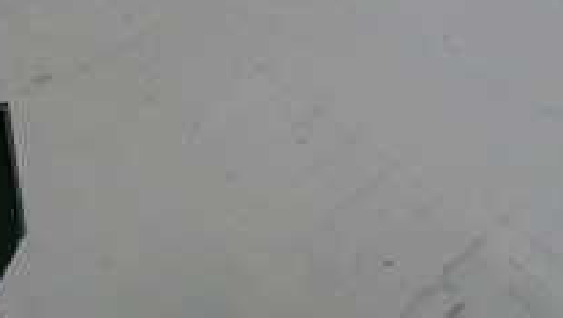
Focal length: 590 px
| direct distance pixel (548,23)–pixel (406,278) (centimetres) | 14.7 |
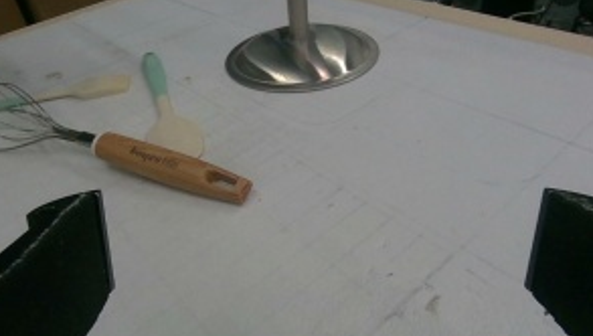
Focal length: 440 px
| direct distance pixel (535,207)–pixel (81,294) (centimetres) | 24.4 |
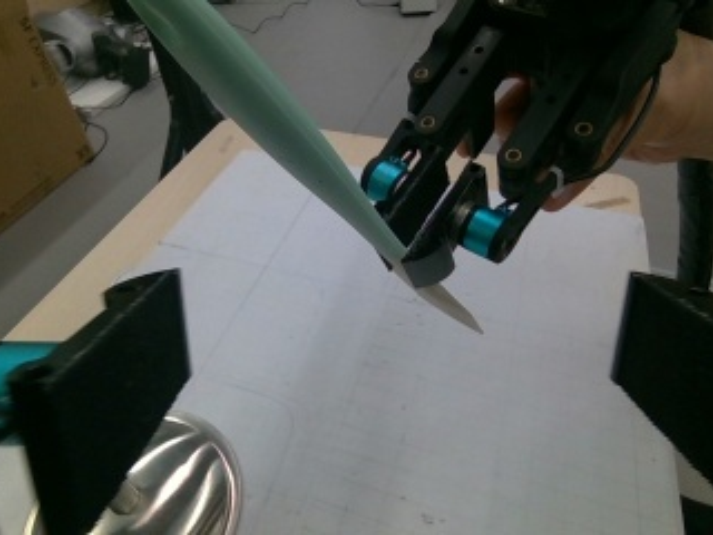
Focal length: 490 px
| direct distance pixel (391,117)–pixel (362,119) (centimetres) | 11.6 |
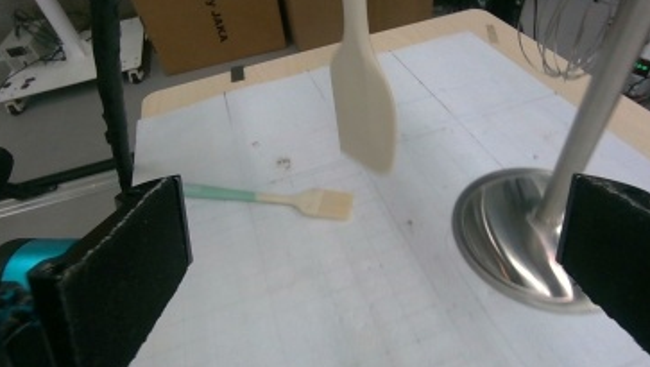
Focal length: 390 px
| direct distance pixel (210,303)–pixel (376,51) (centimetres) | 44.8 |
